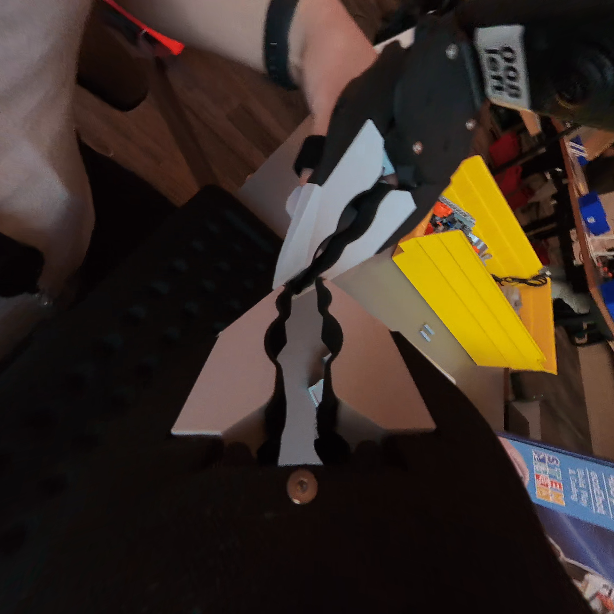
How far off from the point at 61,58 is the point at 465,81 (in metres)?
0.22

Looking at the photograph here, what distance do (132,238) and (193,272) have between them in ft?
0.56

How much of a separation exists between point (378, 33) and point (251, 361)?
6.224ft

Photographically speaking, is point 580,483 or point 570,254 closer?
point 580,483

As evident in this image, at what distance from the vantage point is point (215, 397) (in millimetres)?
72

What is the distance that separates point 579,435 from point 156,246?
184.87 inches

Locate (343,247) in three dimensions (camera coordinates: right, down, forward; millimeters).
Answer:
(22, -36, 157)

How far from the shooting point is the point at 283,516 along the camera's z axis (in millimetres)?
46

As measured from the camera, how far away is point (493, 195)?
0.43m

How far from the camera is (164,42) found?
94.2 centimetres

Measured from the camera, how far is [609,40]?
0.262ft

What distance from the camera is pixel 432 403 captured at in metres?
0.07

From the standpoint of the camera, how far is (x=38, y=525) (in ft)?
0.40

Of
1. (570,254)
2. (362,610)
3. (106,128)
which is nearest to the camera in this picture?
(362,610)

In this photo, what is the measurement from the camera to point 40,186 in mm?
154

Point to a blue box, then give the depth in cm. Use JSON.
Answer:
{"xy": [571, 498], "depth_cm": 27.5}

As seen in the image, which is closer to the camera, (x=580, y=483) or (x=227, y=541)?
(x=227, y=541)

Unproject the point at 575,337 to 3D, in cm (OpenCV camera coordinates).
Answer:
(240.7, 27.7, 231.2)
